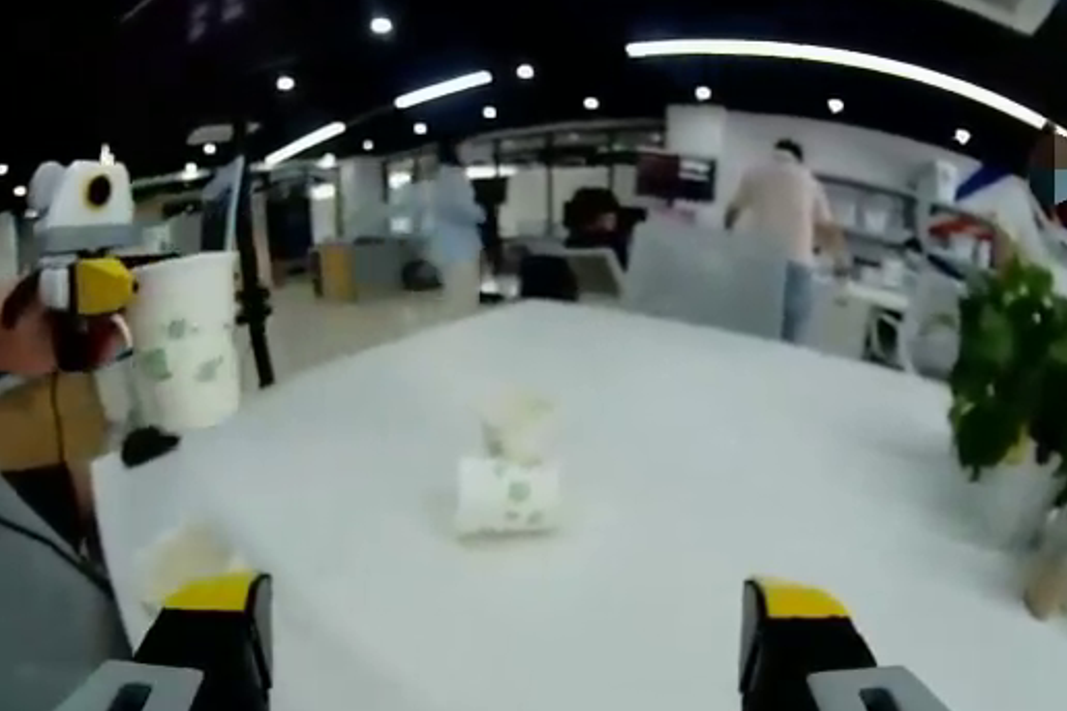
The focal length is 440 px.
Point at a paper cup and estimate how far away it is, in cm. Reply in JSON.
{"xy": [505, 497], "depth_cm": 33.9}
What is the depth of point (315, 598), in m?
0.29
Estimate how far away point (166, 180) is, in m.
4.10
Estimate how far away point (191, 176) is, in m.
4.28
